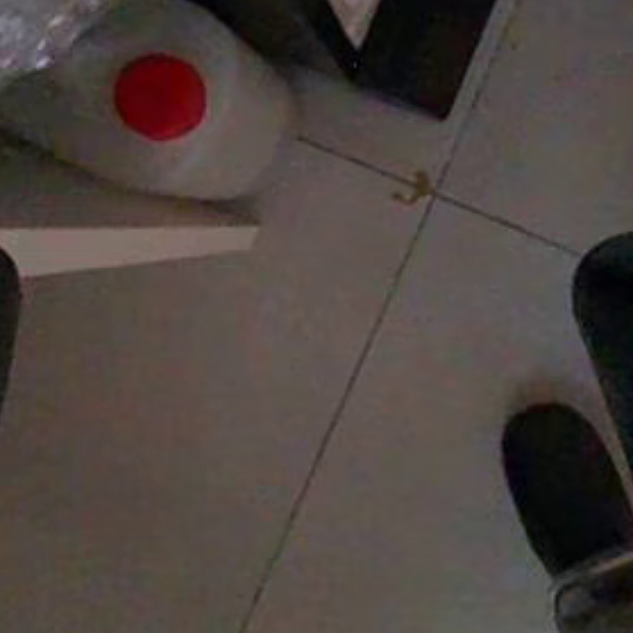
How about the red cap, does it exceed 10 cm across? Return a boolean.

False

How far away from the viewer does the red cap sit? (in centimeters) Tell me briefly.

Roughly 48.9 cm from the viewpoint.

